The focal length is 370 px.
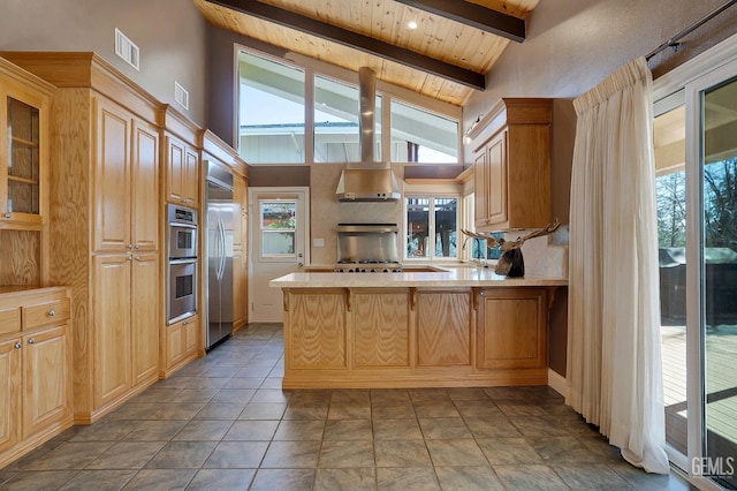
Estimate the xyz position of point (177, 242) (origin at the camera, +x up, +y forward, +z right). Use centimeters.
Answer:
(3, 354, -180)

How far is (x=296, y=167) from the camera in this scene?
581 centimetres

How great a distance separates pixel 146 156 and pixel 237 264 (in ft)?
7.79

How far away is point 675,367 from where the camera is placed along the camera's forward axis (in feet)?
7.26

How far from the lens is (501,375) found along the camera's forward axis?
10.2ft

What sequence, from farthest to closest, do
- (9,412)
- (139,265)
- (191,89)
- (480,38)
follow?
(191,89) → (480,38) → (139,265) → (9,412)

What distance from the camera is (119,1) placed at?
130 inches

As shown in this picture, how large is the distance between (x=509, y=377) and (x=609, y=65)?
2.38m

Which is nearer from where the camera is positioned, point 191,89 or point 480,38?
point 480,38

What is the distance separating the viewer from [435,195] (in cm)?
598

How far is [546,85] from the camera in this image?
3.16 metres

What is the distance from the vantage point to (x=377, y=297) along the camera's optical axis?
3.06 meters

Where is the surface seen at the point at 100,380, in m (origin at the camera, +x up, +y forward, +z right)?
(-0.91, 2.51, -1.79)

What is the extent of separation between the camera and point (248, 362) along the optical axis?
375 centimetres

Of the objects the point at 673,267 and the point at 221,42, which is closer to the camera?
the point at 673,267

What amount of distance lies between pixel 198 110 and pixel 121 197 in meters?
2.83

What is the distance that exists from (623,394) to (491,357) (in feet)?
3.73

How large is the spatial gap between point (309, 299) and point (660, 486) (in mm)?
2364

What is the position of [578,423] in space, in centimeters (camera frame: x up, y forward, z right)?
(-115, 243, 136)

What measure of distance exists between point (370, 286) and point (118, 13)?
325 centimetres

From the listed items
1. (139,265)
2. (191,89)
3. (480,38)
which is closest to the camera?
(139,265)

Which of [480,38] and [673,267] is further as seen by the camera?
[480,38]

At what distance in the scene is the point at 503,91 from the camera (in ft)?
13.3
